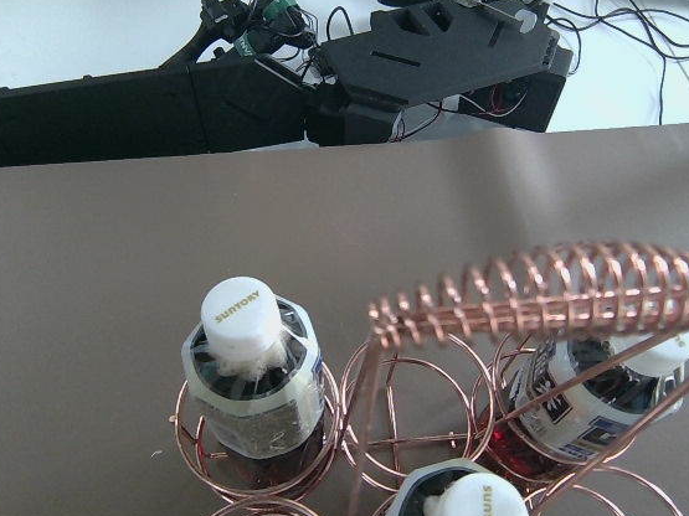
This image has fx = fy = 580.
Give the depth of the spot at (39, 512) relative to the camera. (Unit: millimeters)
370 mm
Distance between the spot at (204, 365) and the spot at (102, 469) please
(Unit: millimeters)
204 mm
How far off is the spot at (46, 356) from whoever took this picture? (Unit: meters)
0.429 m
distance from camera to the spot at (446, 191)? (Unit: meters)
0.498 m
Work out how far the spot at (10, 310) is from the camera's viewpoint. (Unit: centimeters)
45.0 cm
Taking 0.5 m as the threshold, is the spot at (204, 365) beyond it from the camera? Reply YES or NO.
NO
